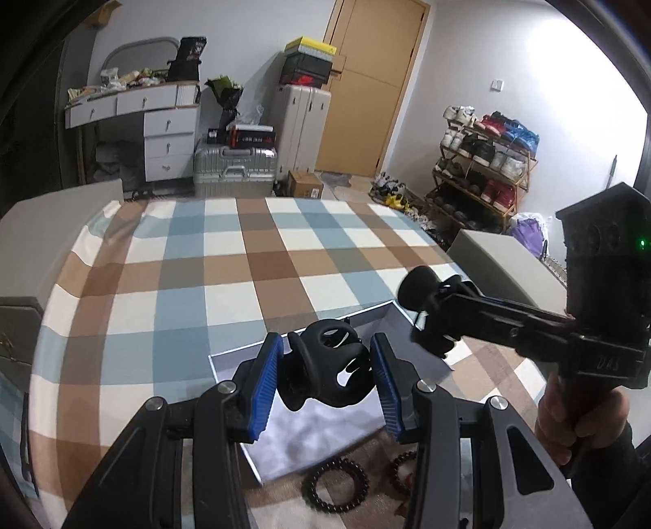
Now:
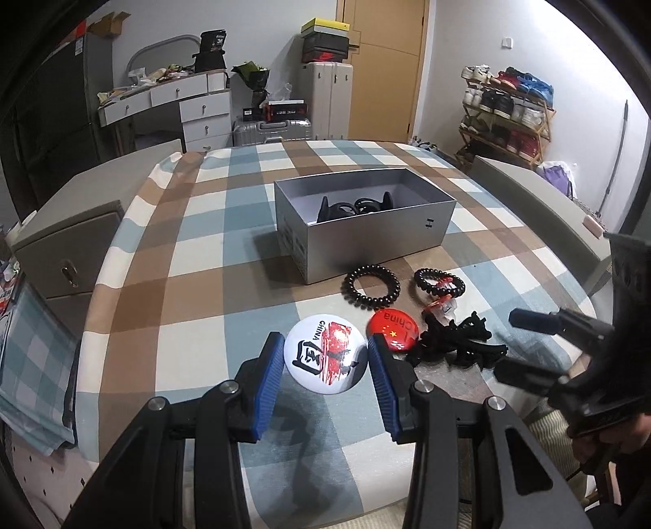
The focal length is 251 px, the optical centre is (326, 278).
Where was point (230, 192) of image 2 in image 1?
[161, 296]
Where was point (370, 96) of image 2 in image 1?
[344, 126]
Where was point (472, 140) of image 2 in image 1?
[443, 183]
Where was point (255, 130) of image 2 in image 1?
[217, 156]
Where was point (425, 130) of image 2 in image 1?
[395, 166]
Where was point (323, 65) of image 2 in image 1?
[300, 90]
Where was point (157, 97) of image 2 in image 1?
[123, 105]
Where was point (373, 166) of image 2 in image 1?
[343, 251]
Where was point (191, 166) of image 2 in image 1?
[126, 229]
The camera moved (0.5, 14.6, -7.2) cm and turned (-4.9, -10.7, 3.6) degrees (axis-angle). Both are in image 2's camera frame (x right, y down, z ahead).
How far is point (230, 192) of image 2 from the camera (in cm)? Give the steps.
Same point in image 1: (161, 296)
Lens distortion: too large to triangulate
Estimated depth ≈ 36.3 cm
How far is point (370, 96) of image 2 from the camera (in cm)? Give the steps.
Same point in image 1: (344, 126)
Lens distortion: too large to triangulate
Estimated depth ≈ 185.3 cm
